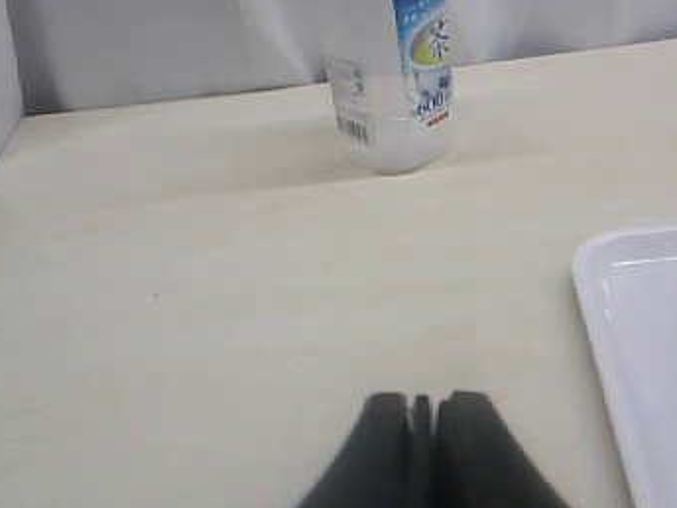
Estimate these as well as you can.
| distance from camera to pixel (x=164, y=237) (centimetres) | 54.2 |
| distance from camera to pixel (x=573, y=229) (centimetres) | 48.7 |
| distance from camera to pixel (x=473, y=158) (centimetres) | 56.4 |
| distance from camera to pixel (x=67, y=398) (centimetres) | 44.0 |
